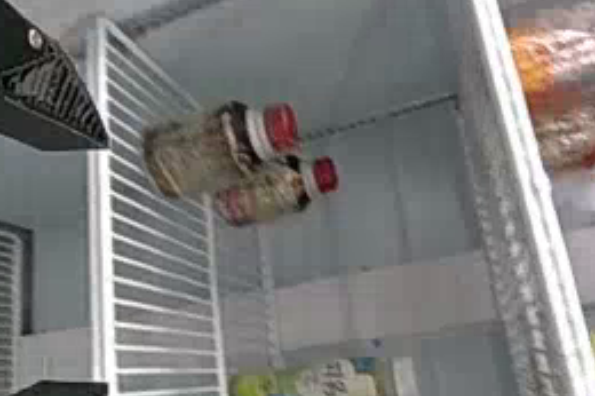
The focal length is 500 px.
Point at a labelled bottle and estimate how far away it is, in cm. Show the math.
Location: (204, 149)
Edge pixels: (150, 169), (296, 123)
Size in the image = sqrt((296 - 150)**2 + (169 - 123)**2) = 153 px
Actual size ~ 12.7 cm
Distance = focal length * actual size / size in the image = 500 * 12.7 / 153 = 41.5 cm
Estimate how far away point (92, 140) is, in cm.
18.5
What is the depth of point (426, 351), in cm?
59.6
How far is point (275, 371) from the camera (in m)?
0.49
